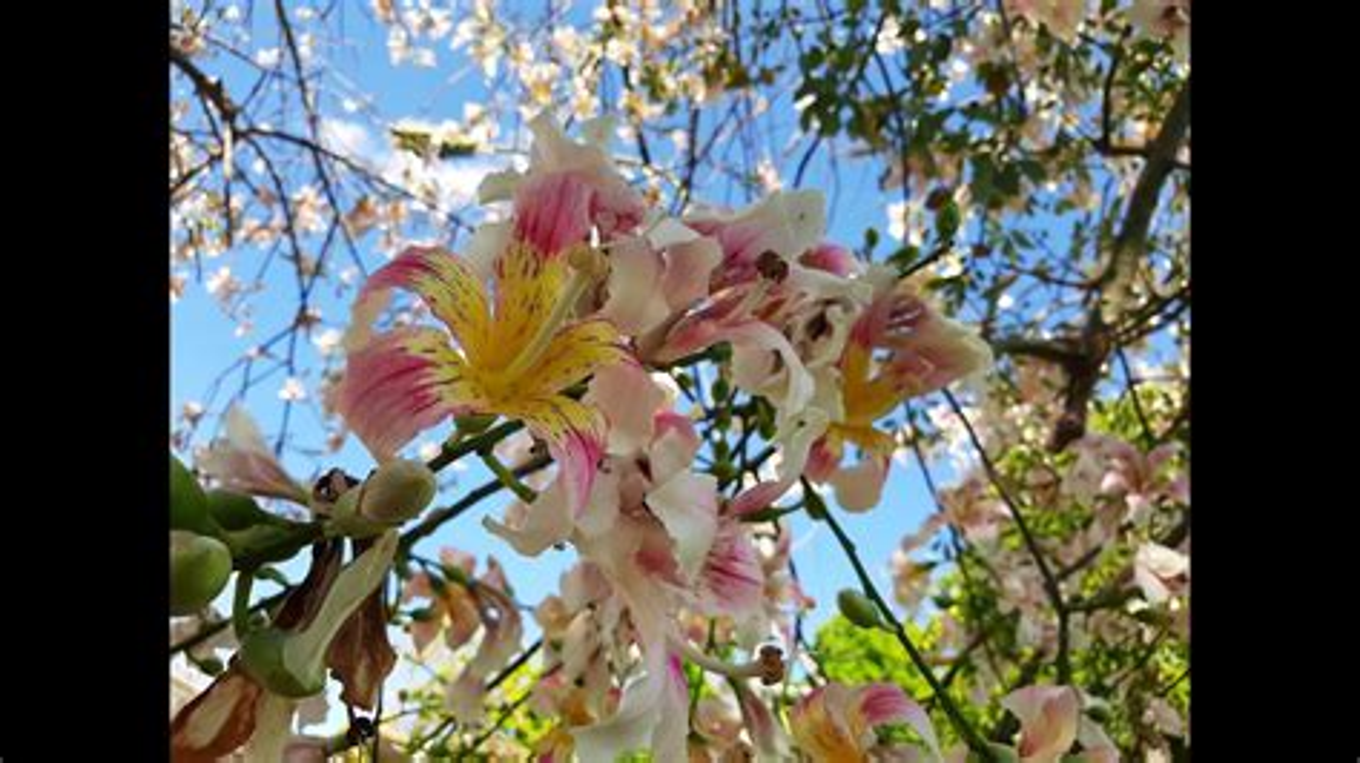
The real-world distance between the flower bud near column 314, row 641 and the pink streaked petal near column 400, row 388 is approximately 141 mm.
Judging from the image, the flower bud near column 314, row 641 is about 68 mm long.
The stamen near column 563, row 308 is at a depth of 978 mm.
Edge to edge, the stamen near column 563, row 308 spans 7 mm.
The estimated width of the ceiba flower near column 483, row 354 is 112 mm.
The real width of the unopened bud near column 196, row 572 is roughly 24 mm.
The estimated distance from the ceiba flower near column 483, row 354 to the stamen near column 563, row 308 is 43 mm.
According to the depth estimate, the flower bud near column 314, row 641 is 829 mm from the camera.
